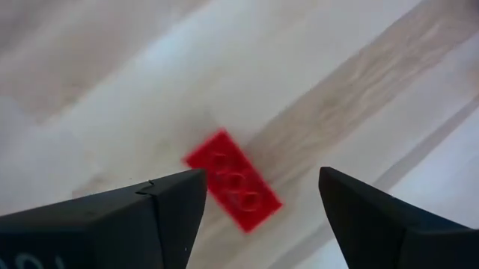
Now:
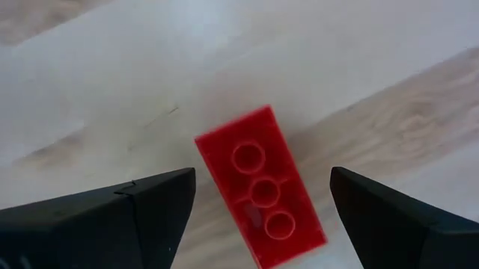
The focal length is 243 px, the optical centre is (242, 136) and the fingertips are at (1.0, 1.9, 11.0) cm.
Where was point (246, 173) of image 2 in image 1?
[221, 173]
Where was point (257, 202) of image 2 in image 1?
[232, 190]
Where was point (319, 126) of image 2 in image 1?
[264, 131]
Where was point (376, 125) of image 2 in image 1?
[302, 121]
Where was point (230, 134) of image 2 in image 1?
[205, 152]
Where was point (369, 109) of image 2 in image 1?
[295, 112]
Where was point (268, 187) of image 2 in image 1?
[238, 180]
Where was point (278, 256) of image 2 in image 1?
[252, 222]
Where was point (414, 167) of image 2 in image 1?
[334, 142]
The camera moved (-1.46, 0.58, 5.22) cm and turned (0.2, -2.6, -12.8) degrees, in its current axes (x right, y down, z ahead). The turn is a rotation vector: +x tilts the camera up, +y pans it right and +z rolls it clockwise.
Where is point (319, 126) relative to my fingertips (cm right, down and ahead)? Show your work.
Match in image 1: (264, 131)
Lens distortion: small
Without the rotation = (264, 131) rotated by (-0.2, 2.6, 12.8) degrees = (276, 138)
Parallax in x = 276 - 319 = -43 px
Pixels from centre = 276 - 242 = 34 px
Depth = (focal length * move right - pixels from centre * move ahead) / parallax = (243 * (-1.46) - 34 * 5.22) / (-43) = (-354.78 - 177.48) / (-43) = -532.26 / (-43) = 12.4 cm
Right of the camera = (x - centre x) * depth / focal length = (319 - 242) * 12.4 / 243 = 3.9 cm
Down from the camera = (y - centre y) * depth / focal length = (126 - 136) * 12.4 / 243 = -0.5 cm
From the fingertips = (right, down, depth) - fingertips = (3.9, -0.5, 12.4) - (1.0, 1.9, 11.0) = (2.9, -2.4, 1.4) cm
Between the fingers? no
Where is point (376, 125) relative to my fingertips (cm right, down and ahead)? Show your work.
Match in image 1: (302, 121)
Lens distortion: small
Without the rotation = (302, 121) rotated by (-0.2, 2.6, 12.8) degrees = (316, 137)
Parallax in x = 316 - 376 = -60 px
Pixels from centre = 316 - 242 = 74 px
Depth = (focal length * move right - pixels from centre * move ahead) / parallax = (243 * (-1.46) - 74 * 5.22) / (-60) = (-354.78 - 386.28) / (-60) = -741.06 / (-60) = 12.4 cm
Right of the camera = (x - centre x) * depth / focal length = (376 - 242) * 12.4 / 243 = 6.8 cm
Down from the camera = (y - centre y) * depth / focal length = (125 - 136) * 12.4 / 243 = -0.6 cm
From the fingertips = (right, down, depth) - fingertips = (6.8, -0.6, 12.4) - (1.0, 1.9, 11.0) = (5.8, -2.5, 1.4) cm
Between the fingers? no
